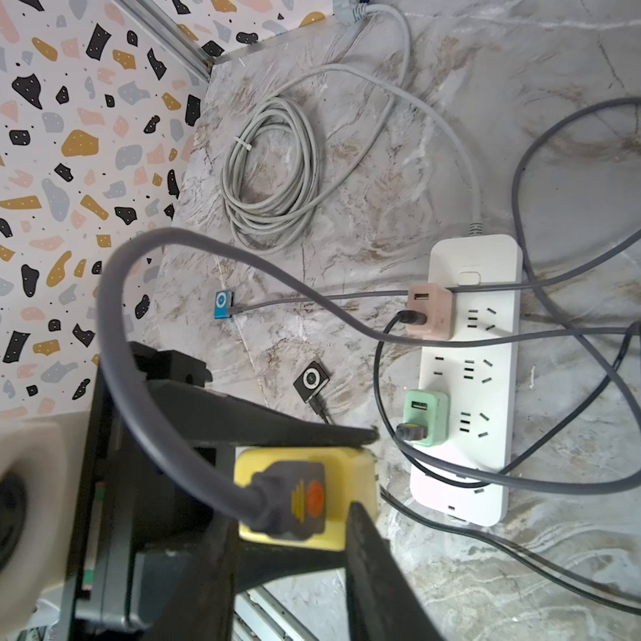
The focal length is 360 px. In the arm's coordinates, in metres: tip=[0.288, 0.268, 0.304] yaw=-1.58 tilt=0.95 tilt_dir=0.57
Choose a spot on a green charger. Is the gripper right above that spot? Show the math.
Green charger: at (424, 410)
Where the gripper would land: (486, 463)
Error right in the picture ≈ -0.030 m
Error up in the picture ≈ 0.038 m
Picture right, in the arm's axes = (cos(yaw), sin(yaw)) = (cos(-1.58), sin(-1.58)) = (-0.009, -1.000)
Picture up, in the arm's axes = (-sin(yaw), cos(yaw)) = (1.000, -0.009)
Move = error right × picture right + error up × picture up = -0.030 × (-0.009, -1.000) + 0.038 × (1.000, -0.009) = (0.038, 0.030) m
New position = tip + move = (0.288, 0.268) + (0.038, 0.030) = (0.326, 0.298) m
Length of the move = √(0.038² + 0.030²) = 0.048 m
Lined up (within 0.02 m)? 0.048 ≥ 0.02, so no
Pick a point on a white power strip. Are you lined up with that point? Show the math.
White power strip: at (475, 375)
Where the gripper would land: (486, 463)
Error right in the picture ≈ 0.000 m
Error up in the picture ≈ 0.067 m
Picture right, in the arm's axes = (cos(yaw), sin(yaw)) = (cos(-1.58), sin(-1.58)) = (-0.009, -1.000)
Picture up, in the arm's axes = (-sin(yaw), cos(yaw)) = (1.000, -0.009)
Move = error right × picture right + error up × picture up = 0.000 × (-0.009, -1.000) + 0.067 × (1.000, -0.009) = (0.067, -0.001) m
New position = tip + move = (0.288, 0.268) + (0.067, -0.001) = (0.355, 0.267) m
Length of the move = √(0.067² + (-0.001)²) = 0.067 m
Lined up (within 0.02 m)? 0.067 ≥ 0.02, so no
